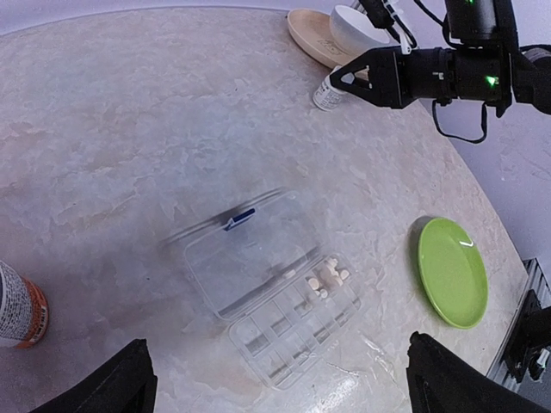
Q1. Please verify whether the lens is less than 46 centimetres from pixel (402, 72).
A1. Yes

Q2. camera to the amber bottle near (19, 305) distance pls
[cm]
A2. 12.0

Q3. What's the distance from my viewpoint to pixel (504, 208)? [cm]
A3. 54.4

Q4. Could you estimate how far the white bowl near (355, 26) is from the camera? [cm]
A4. 44.3

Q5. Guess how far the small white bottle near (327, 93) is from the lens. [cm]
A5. 37.7

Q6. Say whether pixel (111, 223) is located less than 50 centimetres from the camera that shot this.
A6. Yes

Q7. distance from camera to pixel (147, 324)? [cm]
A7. 20.0

